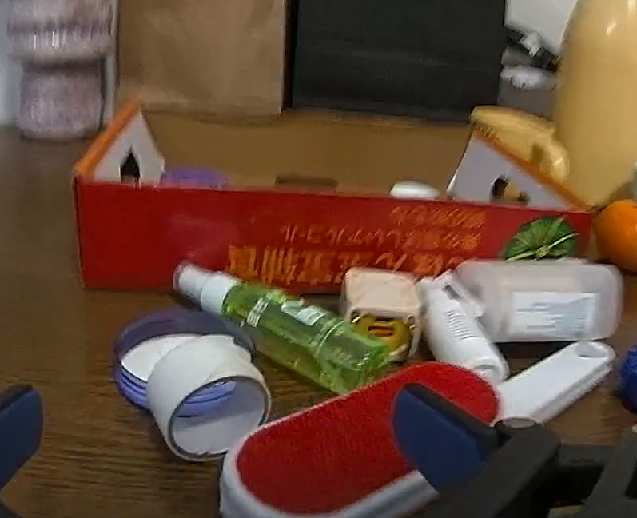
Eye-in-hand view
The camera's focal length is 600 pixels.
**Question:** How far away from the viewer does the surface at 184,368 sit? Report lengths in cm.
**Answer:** 22.1 cm.

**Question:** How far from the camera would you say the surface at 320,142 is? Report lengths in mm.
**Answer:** 555 mm.

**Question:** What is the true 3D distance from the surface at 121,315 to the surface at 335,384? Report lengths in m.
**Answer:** 0.131 m.

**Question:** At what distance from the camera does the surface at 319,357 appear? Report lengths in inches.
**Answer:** 10.8 in.

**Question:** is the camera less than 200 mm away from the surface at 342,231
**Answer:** No.

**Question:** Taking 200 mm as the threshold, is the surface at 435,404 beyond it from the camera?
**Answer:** No.

